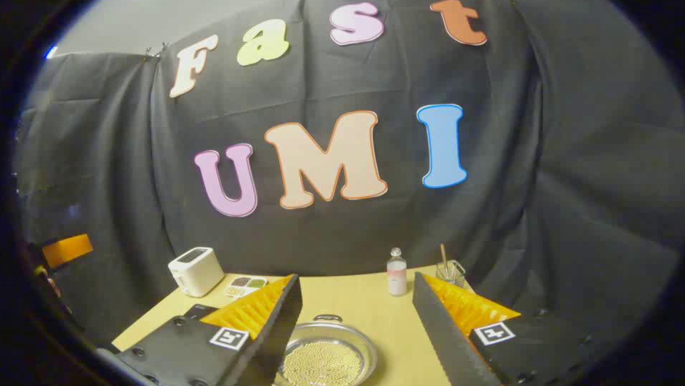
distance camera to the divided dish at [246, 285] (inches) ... 30.9
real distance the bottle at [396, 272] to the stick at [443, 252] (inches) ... 6.5
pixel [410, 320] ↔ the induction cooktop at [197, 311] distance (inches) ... 26.5
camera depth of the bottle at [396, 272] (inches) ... 25.9
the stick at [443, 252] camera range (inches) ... 25.7
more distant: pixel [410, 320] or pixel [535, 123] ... pixel [535, 123]
